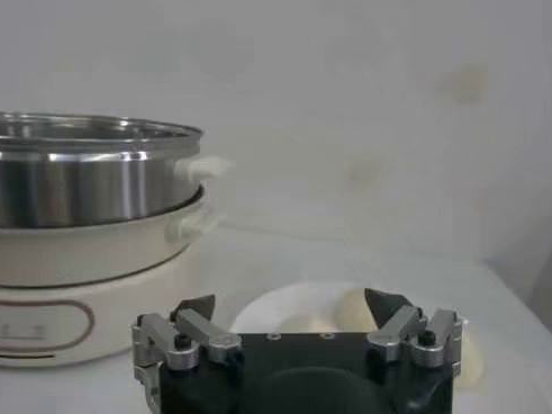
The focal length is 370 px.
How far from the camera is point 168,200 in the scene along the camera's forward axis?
37.6cm

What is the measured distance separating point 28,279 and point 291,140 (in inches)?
20.18

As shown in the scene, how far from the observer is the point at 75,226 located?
1.033 feet

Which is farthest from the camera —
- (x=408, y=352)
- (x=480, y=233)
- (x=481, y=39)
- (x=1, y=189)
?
(x=480, y=233)

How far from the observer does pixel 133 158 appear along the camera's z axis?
33.3cm

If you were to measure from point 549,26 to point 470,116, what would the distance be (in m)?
0.17

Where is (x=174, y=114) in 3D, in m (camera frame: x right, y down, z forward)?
(-0.207, -0.189, 0.758)

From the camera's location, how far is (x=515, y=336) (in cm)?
46.6

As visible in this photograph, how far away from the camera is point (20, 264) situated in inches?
12.40

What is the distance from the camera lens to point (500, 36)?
62.0 cm

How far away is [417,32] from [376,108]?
142 millimetres

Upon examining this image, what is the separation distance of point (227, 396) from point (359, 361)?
0.171 feet

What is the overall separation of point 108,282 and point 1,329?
0.10m

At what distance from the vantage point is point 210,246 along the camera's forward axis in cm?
67.4

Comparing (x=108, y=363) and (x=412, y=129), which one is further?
(x=412, y=129)

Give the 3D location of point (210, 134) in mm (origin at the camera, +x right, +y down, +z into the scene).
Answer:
(-133, -147, 755)

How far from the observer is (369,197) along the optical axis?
2.373 feet

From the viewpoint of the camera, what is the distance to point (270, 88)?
2.342 ft

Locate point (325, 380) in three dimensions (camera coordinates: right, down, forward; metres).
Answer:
(0.018, 0.062, 0.130)

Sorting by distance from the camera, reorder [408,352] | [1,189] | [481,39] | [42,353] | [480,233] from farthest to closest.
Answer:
[480,233]
[481,39]
[42,353]
[1,189]
[408,352]

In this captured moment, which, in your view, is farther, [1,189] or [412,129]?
[412,129]

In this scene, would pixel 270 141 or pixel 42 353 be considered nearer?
pixel 42 353

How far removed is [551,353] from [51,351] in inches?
21.75
